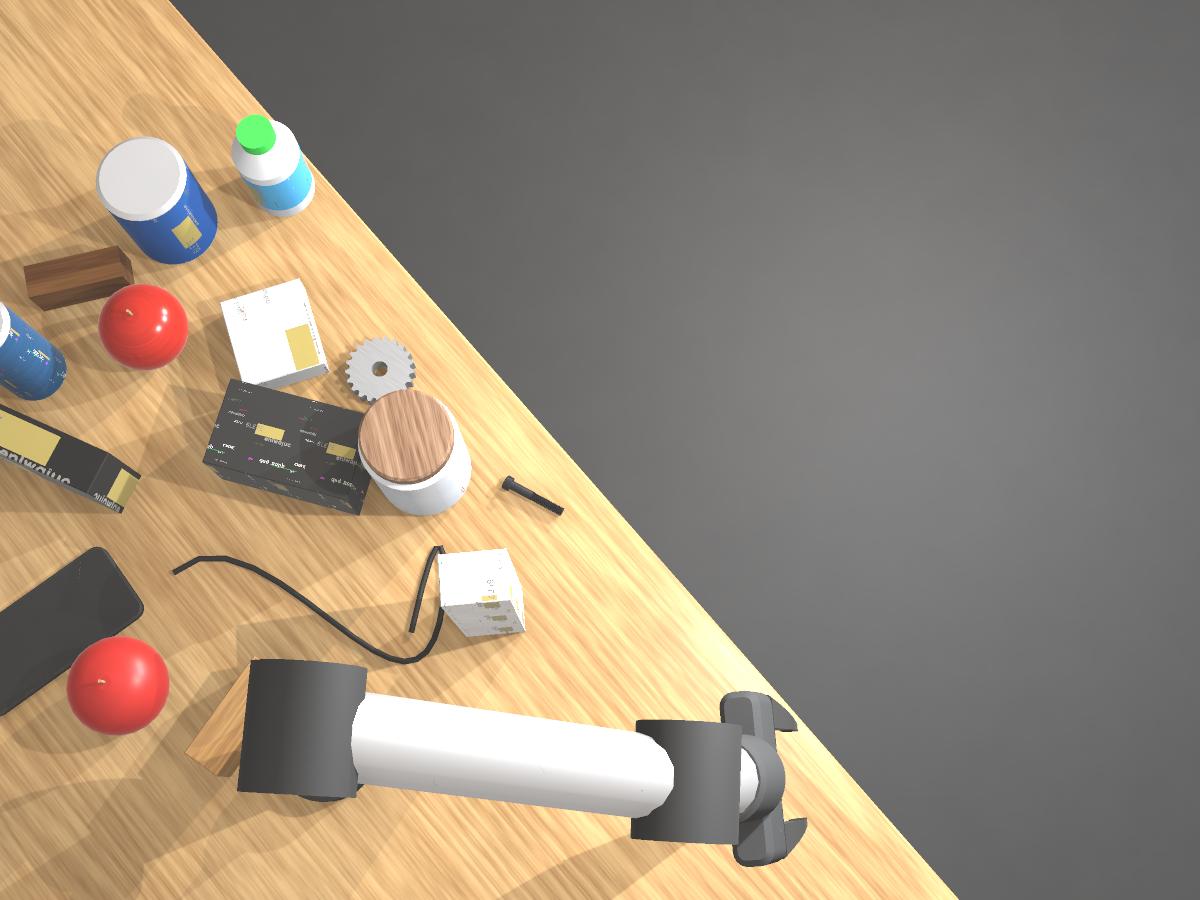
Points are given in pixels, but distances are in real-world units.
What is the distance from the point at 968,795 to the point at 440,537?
3.188ft

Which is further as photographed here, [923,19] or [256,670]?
[923,19]

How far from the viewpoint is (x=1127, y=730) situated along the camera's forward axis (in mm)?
1946

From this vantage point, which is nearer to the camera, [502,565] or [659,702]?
[502,565]

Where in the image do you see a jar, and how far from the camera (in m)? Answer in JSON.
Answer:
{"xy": [414, 452], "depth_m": 1.150}

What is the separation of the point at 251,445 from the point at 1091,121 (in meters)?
1.428

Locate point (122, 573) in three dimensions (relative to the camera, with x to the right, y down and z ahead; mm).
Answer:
(-399, 103, 1257)

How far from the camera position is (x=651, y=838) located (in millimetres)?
788

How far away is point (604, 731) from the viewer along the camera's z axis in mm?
792

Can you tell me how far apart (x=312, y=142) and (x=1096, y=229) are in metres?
1.113

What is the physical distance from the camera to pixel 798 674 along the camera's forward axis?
77.35 inches

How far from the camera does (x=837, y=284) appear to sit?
208.8cm

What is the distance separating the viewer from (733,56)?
2.168m

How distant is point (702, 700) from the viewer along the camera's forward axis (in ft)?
4.046

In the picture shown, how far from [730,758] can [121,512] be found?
67.5 centimetres

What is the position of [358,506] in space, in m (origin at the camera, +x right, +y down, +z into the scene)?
(-0.202, 0.047, 1.256)

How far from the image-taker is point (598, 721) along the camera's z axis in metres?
1.230

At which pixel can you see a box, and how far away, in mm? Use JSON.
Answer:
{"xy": [274, 336], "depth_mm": 1278}

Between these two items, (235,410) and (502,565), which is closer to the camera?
(502,565)
